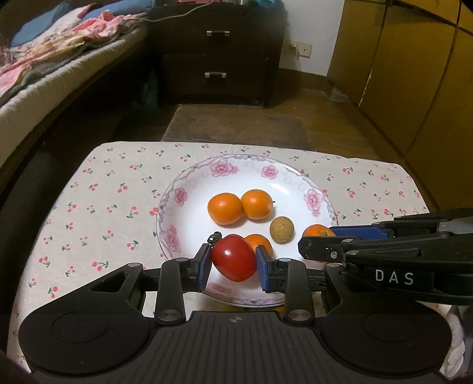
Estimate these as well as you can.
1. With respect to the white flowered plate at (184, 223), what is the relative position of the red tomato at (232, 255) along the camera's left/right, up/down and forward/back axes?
Right: 51 mm, down: 12 mm and back: 82 mm.
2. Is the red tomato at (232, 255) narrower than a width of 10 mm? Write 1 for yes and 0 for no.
0
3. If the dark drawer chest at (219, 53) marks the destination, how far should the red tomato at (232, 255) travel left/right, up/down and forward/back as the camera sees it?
Left: 70 mm, up: 651 mm and forward: 644 mm.
